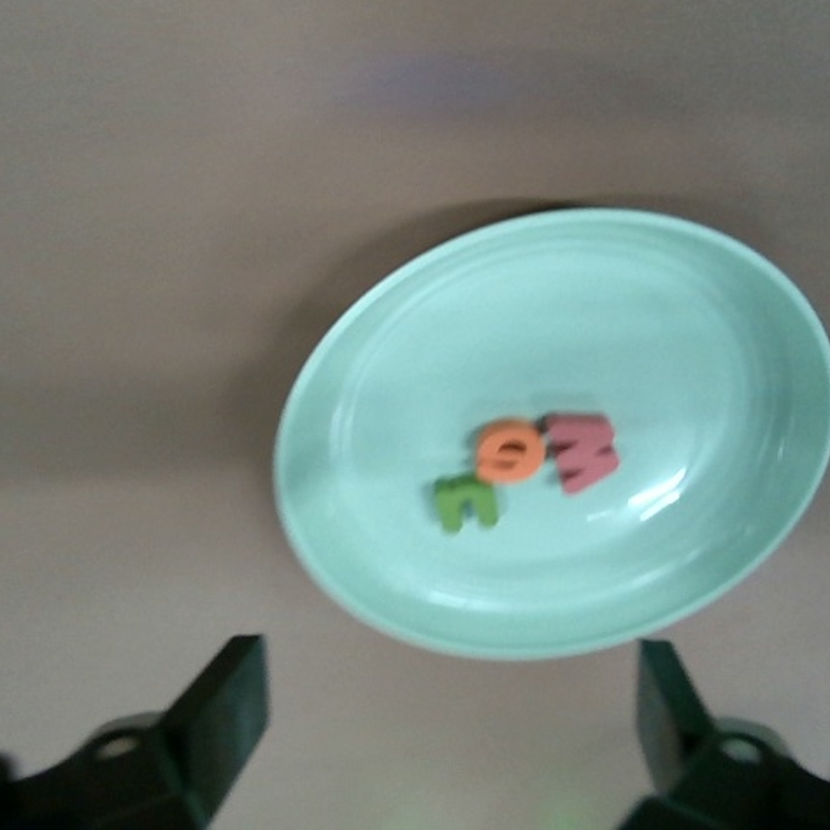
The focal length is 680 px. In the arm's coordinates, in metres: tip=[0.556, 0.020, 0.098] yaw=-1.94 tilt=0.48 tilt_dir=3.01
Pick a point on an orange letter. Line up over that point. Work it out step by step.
Orange letter: pixel (511, 448)
Where the gripper would land: (434, 427)
Offset right in the picture: about 0.027 m
Offset up in the picture: about -0.010 m
Picture right, in the arm's axes = (cos(yaw), sin(yaw)) = (cos(-1.94), sin(-1.94)) = (-0.361, -0.933)
Picture up, in the arm's axes = (-sin(yaw), cos(yaw)) = (0.933, -0.361)
Move = offset right * picture right + offset up * picture up = 0.027 * (-0.361, -0.933) + (-0.010) * (0.933, -0.361) = (-0.019, -0.022) m
New position = tip + move = (0.556, 0.020) + (-0.019, -0.022) = (0.537, -0.002) m
Length of the move = sqrt((-0.019)^2 + (-0.022)^2) = 0.029 m
Lined up to begin with (within 0.02 m)? 0.029 >= 0.02, so no
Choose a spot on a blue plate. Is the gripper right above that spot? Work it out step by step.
Blue plate: pixel (641, 320)
Where the gripper would land: (434, 427)
Offset right in the picture: about 0.072 m
Offset up in the picture: about 0.039 m
Picture right, in the arm's axes = (cos(yaw), sin(yaw)) = (cos(-1.94), sin(-1.94)) = (-0.361, -0.933)
Picture up, in the arm's axes = (-sin(yaw), cos(yaw)) = (0.933, -0.361)
Move = offset right * picture right + offset up * picture up = 0.072 * (-0.361, -0.933) + 0.039 * (0.933, -0.361) = (0.010, -0.081) m
New position = tip + move = (0.556, 0.020) + (0.010, -0.081) = (0.566, -0.061) m
Length of the move = sqrt(0.010^2 + (-0.081)^2) = 0.082 m
Lined up (within 0.02 m)? 0.082 >= 0.02, so no
